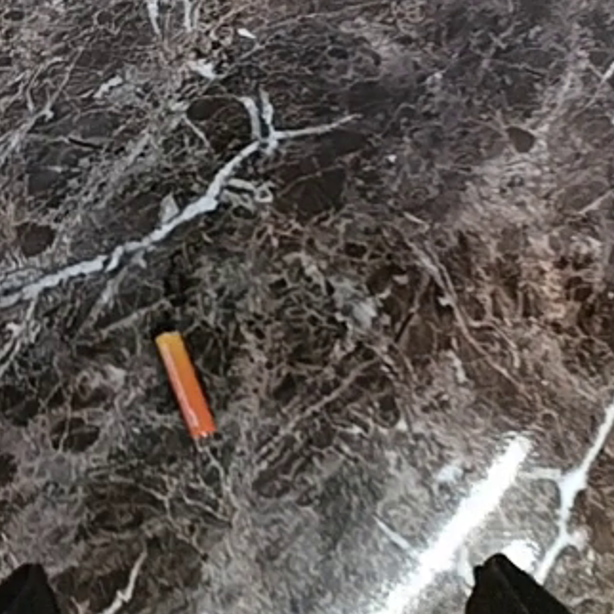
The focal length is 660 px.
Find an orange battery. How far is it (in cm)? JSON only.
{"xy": [180, 370], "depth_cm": 25.3}
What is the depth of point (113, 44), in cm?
30.4
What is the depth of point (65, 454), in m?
0.24
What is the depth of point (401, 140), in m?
0.31
